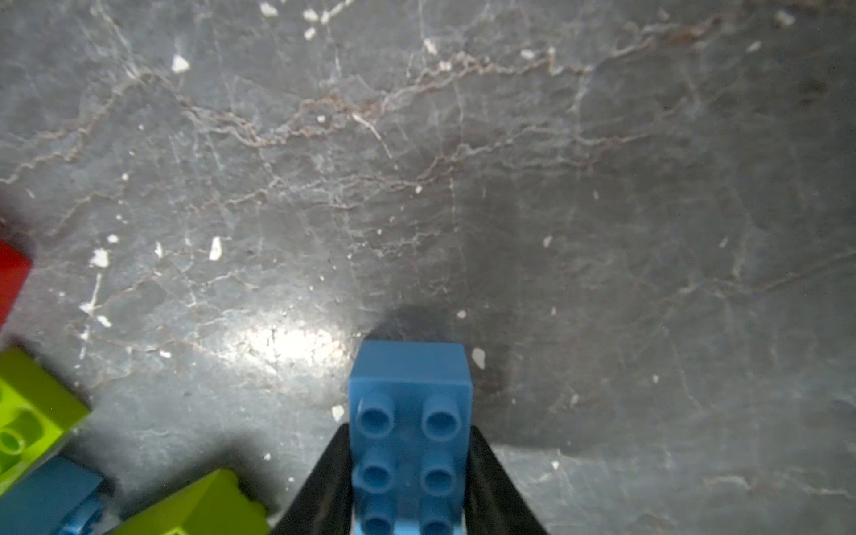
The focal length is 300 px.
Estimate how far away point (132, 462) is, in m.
0.112
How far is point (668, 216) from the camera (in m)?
0.080
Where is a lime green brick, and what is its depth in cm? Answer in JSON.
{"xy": [209, 508], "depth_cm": 9.5}
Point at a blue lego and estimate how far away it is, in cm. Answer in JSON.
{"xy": [408, 383], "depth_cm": 7.4}
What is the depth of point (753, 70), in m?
0.070
